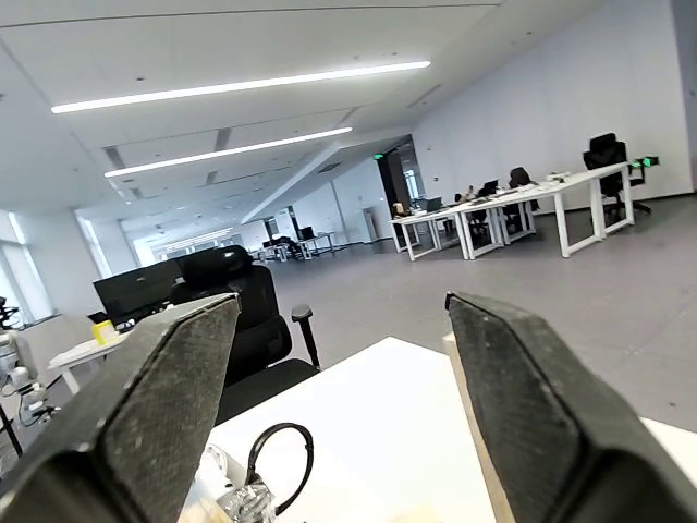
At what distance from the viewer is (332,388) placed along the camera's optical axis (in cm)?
72.9

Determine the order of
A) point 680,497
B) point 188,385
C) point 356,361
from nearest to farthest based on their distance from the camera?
point 680,497, point 188,385, point 356,361

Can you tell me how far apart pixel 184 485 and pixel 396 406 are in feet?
1.855

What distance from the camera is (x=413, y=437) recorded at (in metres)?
0.507

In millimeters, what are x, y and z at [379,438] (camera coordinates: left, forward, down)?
(-56, 531, 250)

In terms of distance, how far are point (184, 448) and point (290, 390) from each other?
0.748 m

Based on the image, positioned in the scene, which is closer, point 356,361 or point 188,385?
point 188,385

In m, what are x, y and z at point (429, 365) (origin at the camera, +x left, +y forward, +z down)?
(-0.178, 0.691, 0.174)

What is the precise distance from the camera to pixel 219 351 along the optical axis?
89 millimetres

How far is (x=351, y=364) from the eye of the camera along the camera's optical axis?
0.810 meters

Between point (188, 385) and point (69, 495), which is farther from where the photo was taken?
point (188, 385)

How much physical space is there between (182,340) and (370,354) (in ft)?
2.552

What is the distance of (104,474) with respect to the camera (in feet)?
0.173

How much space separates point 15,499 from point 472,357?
89mm

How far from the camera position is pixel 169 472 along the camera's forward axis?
65 millimetres

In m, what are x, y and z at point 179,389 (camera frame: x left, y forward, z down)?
(0.034, 0.068, 0.022)

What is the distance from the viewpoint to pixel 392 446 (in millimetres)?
506

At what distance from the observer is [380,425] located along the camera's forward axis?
1.836 feet

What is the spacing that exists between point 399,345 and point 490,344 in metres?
0.767

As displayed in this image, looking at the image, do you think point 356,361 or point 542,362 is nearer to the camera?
point 542,362

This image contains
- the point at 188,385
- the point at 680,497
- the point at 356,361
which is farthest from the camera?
the point at 356,361

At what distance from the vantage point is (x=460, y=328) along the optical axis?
9.2 centimetres
